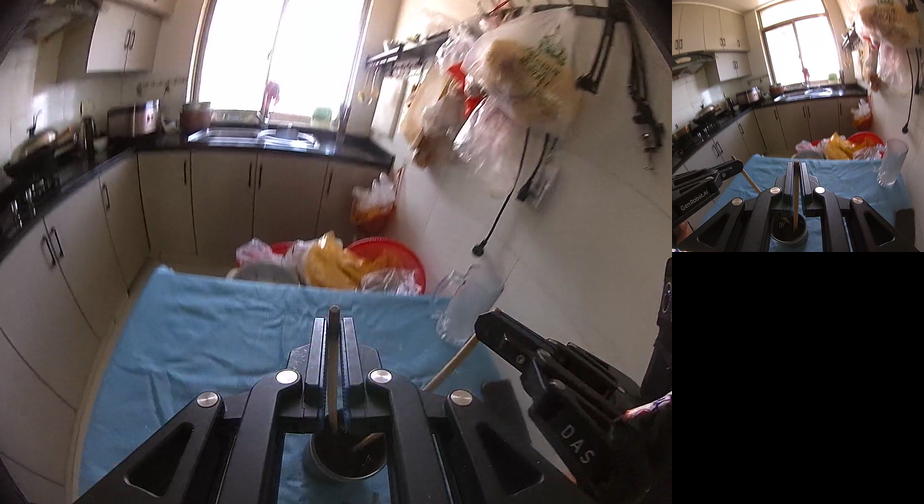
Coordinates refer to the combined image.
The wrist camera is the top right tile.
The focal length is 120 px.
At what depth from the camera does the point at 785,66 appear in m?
1.865

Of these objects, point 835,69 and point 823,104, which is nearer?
point 823,104

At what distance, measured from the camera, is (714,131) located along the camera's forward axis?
101.8 cm

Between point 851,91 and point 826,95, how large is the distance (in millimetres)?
326

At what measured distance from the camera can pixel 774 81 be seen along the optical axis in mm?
2001

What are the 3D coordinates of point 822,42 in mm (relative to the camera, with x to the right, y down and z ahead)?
(375, -1291, 1530)

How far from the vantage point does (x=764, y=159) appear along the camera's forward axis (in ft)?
1.897

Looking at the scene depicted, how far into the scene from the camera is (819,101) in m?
1.322

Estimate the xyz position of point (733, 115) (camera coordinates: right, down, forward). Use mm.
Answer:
(-809, -141, 1388)

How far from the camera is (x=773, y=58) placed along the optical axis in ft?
6.044

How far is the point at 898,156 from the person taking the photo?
25.7 cm

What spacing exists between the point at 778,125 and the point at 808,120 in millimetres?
412

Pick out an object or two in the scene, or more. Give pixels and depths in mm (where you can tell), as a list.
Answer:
- cup (789,233): 192 mm
- dark phone (904,217)
- clear glass mug (892,161)

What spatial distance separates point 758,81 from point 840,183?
80.49 inches

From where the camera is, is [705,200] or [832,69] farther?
[832,69]

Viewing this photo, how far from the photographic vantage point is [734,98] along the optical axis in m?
1.892

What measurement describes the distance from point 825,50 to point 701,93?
1896 millimetres

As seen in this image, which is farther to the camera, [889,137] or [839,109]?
[839,109]
